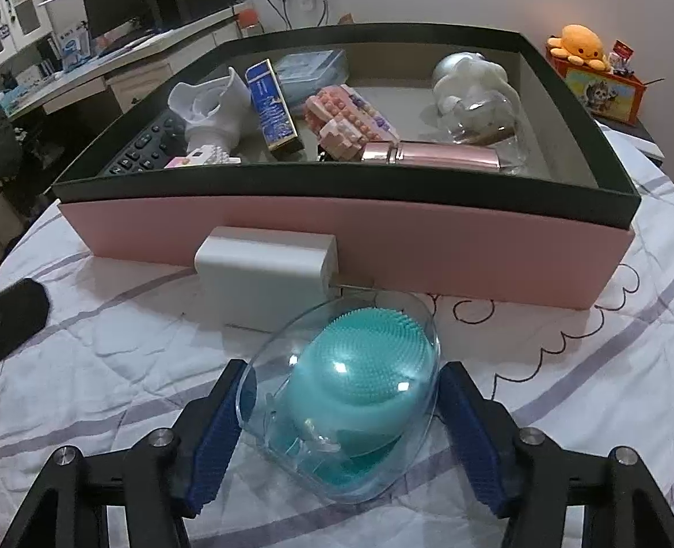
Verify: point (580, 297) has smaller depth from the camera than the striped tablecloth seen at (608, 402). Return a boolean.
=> False
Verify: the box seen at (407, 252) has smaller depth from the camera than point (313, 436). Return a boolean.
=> False
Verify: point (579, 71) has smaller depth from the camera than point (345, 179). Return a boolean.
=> False
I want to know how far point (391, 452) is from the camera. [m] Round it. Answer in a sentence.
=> The depth of point (391, 452) is 0.10 metres.
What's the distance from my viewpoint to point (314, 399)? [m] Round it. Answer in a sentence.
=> Point (314, 399) appears at a camera distance of 0.10 metres.
